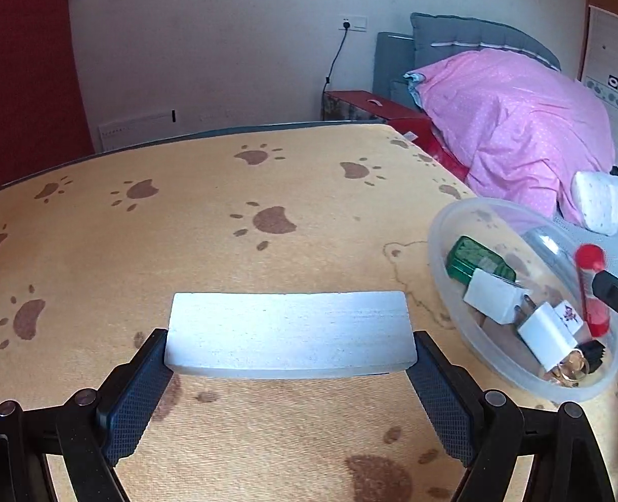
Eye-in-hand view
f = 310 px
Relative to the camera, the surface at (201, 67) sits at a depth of 1234 millimeters.
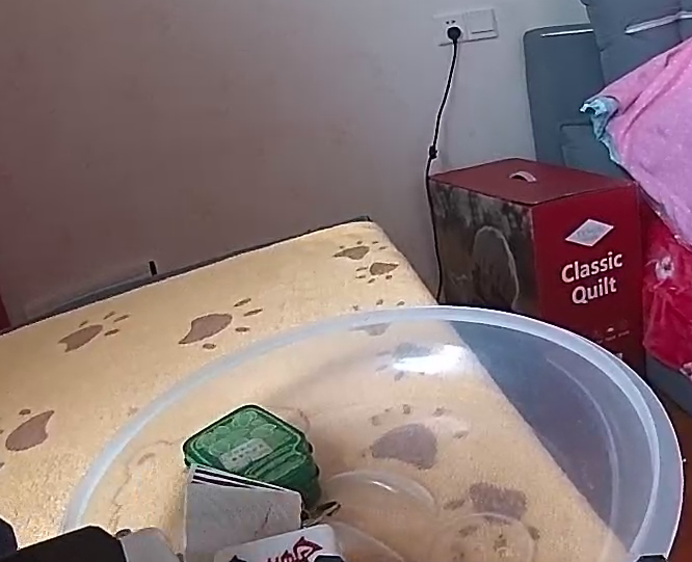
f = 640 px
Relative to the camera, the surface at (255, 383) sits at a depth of 313 millimeters.
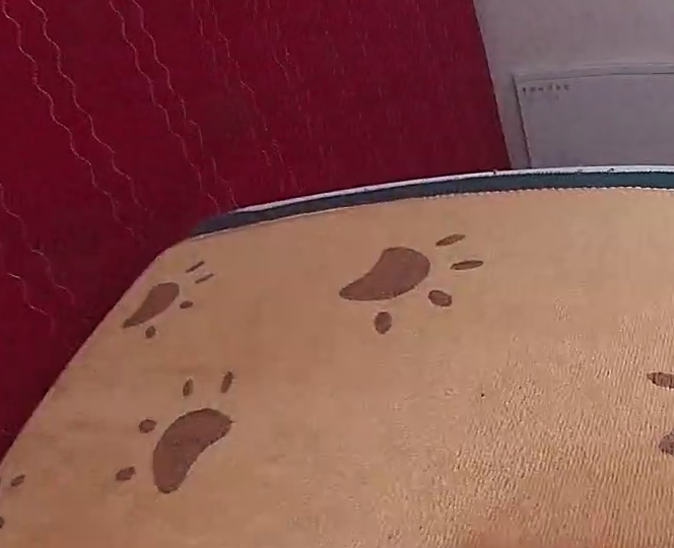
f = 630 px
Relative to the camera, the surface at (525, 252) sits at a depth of 265 millimeters.
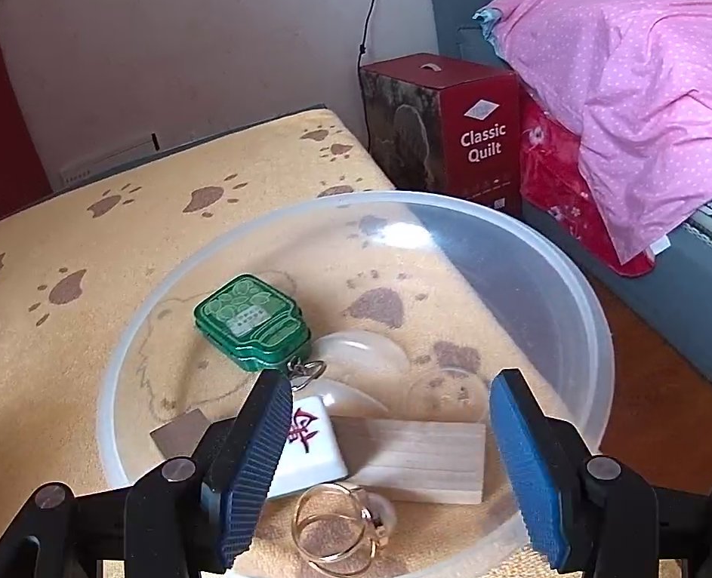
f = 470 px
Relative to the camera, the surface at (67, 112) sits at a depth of 1327 millimeters.
